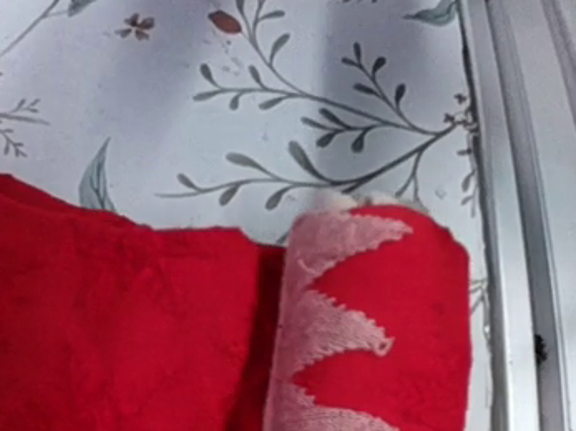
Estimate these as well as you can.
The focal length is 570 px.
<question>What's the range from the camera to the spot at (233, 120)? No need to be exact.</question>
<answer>14 centimetres</answer>
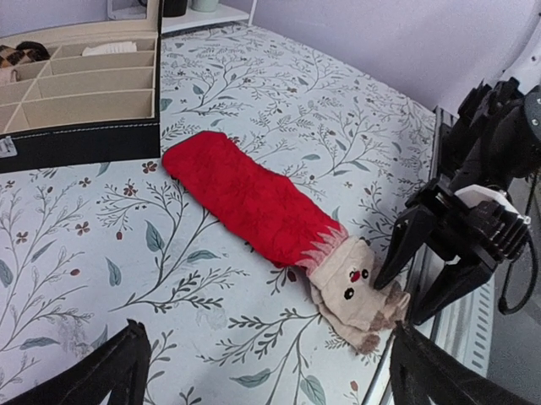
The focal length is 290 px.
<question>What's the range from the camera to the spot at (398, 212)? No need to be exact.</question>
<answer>32 centimetres</answer>
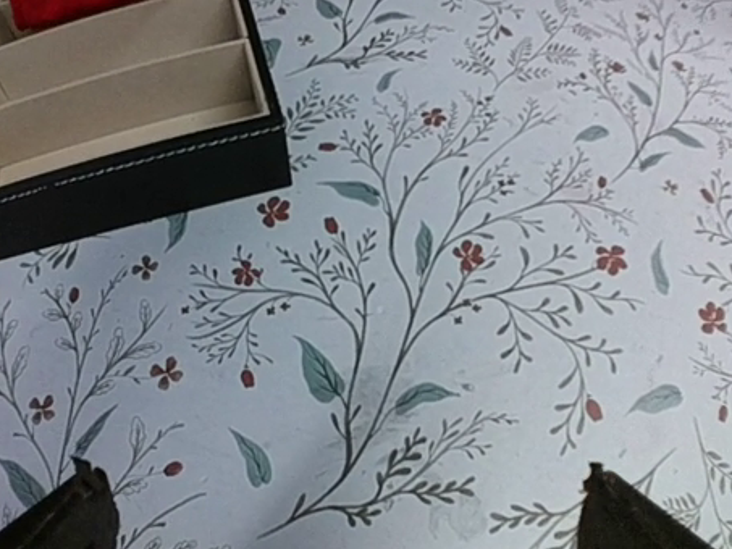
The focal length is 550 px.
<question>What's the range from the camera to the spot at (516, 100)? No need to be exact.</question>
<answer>30 centimetres</answer>
